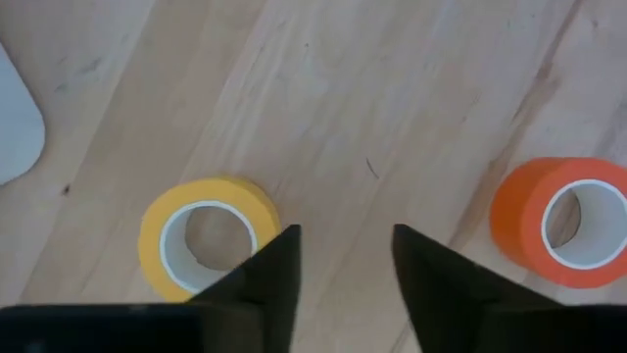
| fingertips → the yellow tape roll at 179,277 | 8.0 cm |
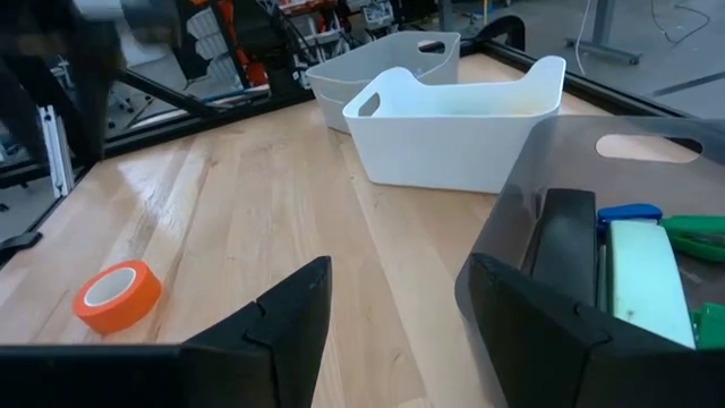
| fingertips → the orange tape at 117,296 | 29.3 cm |
